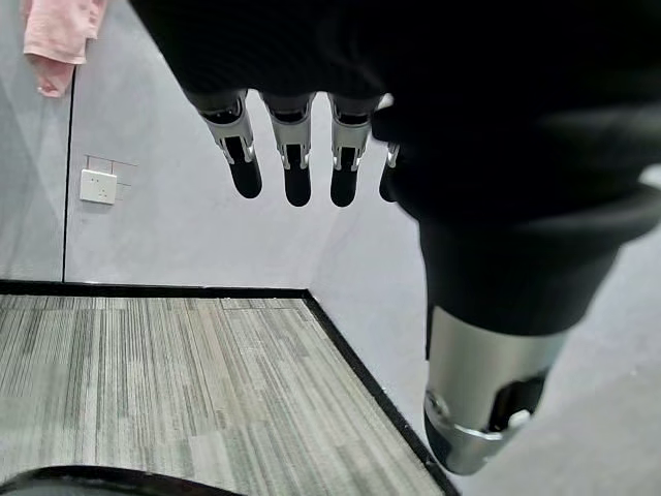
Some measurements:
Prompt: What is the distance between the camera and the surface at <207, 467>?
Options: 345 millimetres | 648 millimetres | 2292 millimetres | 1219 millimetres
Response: 648 millimetres

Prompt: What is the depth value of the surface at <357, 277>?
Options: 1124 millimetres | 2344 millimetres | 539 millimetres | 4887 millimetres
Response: 1124 millimetres

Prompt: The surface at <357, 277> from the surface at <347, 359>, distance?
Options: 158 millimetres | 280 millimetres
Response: 280 millimetres

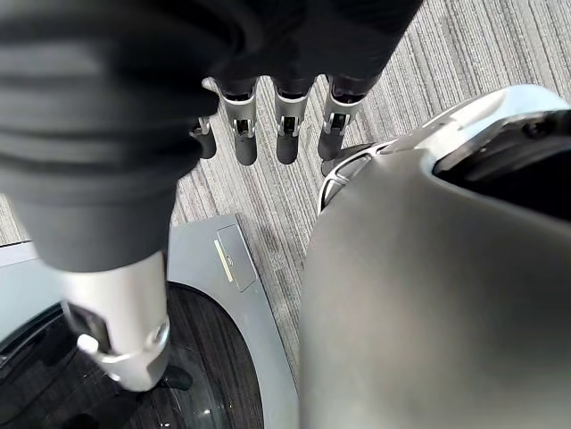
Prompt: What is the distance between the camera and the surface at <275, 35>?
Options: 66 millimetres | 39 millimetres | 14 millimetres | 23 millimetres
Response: 66 millimetres

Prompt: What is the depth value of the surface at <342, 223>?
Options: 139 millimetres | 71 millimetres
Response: 139 millimetres

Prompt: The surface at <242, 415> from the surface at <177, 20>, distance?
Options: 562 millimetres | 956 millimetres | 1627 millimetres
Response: 562 millimetres

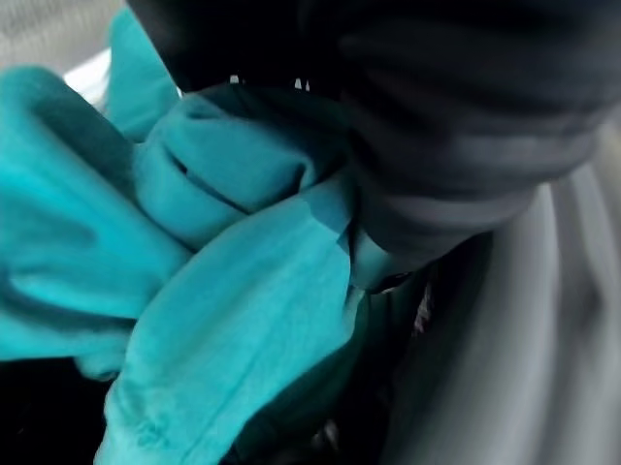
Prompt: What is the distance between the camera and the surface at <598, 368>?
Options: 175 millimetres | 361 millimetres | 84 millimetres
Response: 84 millimetres

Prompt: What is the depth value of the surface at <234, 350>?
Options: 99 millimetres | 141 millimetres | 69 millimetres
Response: 69 millimetres

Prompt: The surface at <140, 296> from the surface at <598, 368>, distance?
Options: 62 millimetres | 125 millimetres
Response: 125 millimetres

